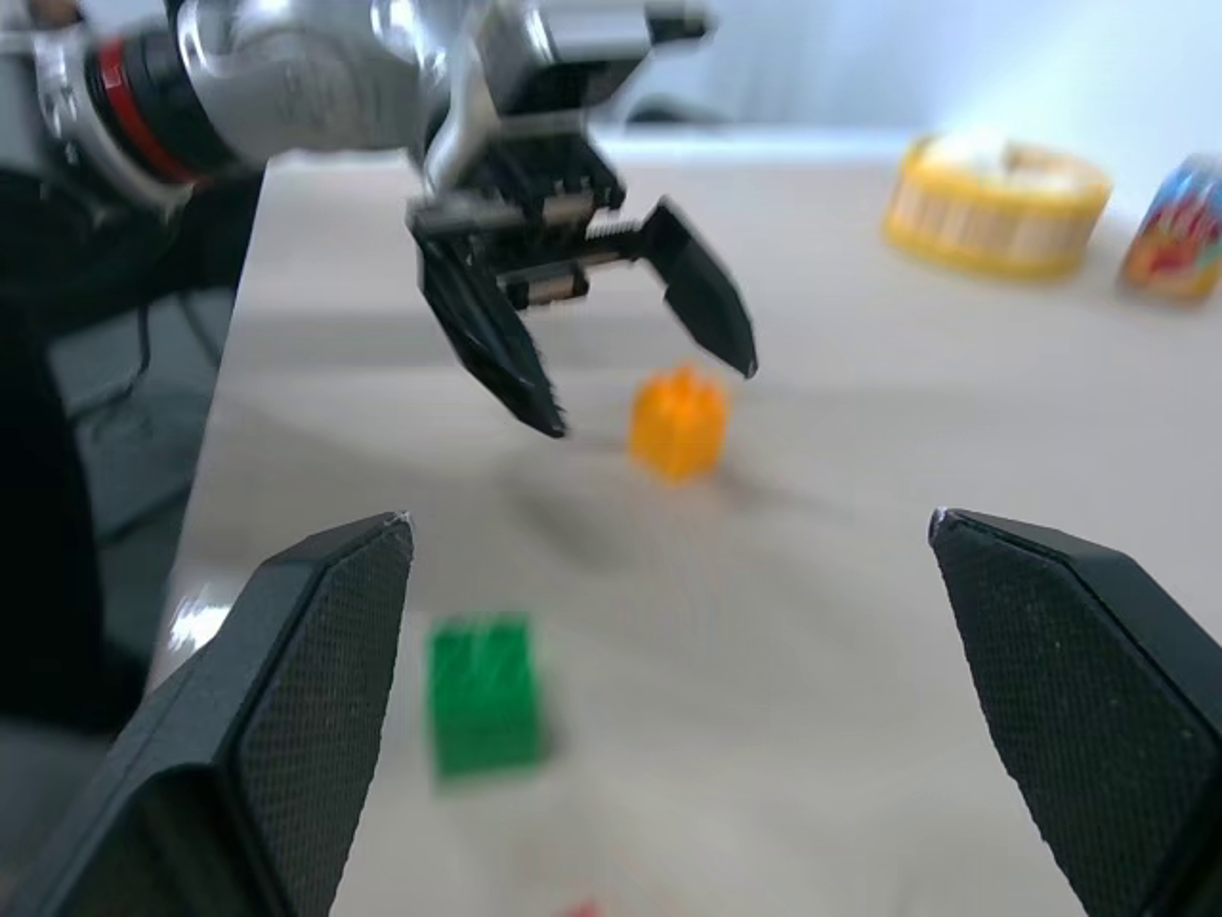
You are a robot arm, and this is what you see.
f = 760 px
how big is the green block lengthwise
Give it in cm. Digits only.
4.2
Does the green block stretch wider than 1cm? Write 1 for yes and 0 for no.
1
I'd like the distance from the camera to the green block. Give it in cm. Digits only.
19.8
